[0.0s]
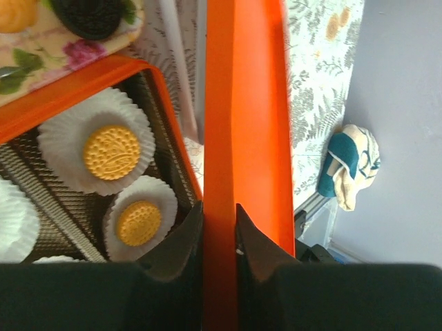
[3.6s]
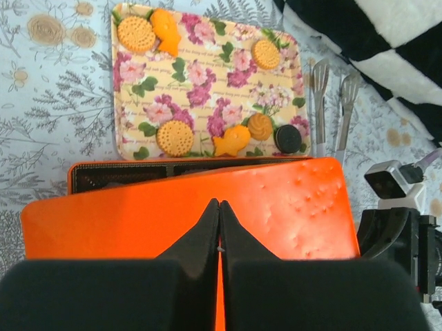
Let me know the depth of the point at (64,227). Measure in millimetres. 263 mm
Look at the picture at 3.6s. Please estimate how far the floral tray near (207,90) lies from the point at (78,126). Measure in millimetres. 179 mm
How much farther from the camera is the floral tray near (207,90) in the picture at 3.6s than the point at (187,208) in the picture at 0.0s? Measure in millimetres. 112 mm
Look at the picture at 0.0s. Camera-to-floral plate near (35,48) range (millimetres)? 197 mm
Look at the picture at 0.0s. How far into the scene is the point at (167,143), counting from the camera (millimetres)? 259 mm
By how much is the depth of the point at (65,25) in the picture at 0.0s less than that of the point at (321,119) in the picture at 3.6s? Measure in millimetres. 313 mm
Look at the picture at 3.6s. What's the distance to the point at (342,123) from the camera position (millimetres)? 538 mm
